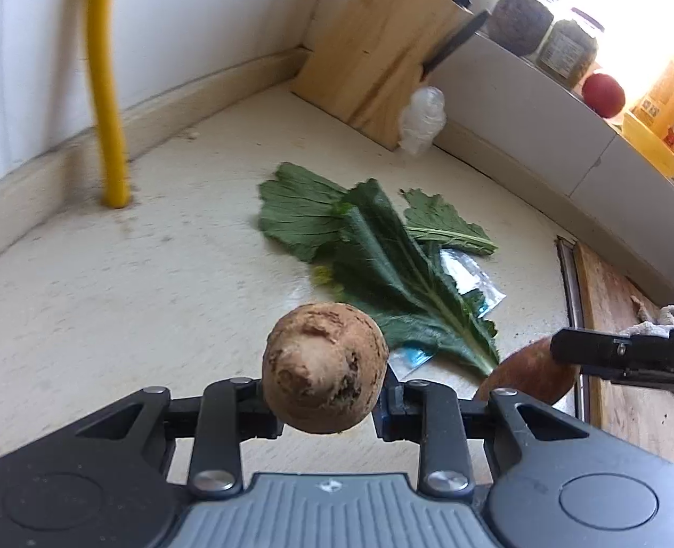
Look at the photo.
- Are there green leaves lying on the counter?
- Yes, several green leaves are lying on the counter.
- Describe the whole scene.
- A black and grey gripper holds a round, rough brown object above a pale kitchen counter with green leaves on it. A wooden block with a dark handle sticking out stands near the back corner, and a yellow pipe rises on the left. Jars and a round red object sit on a ledge at the upper right, with a wooden board below them on the right.
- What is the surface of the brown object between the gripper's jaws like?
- Rough and bumpy, with dark pitted spots.
- How far does the camera sit from the wooden knife block at (x=380, y=61)? Answer in centimeters.
- 39.2 cm
